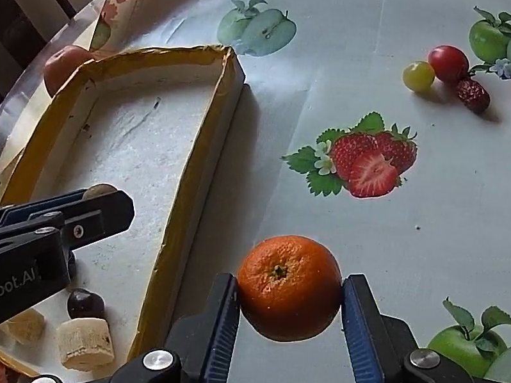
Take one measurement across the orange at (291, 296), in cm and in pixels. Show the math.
Actual size ≈ 3.4 cm
Endpoints: (283, 235), (298, 341)
Size in pixels = √((298 − 283)² + (341 − 235)²) = 107 px
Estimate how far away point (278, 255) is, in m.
0.121
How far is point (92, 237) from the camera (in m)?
0.150
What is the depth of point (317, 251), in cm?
12.3
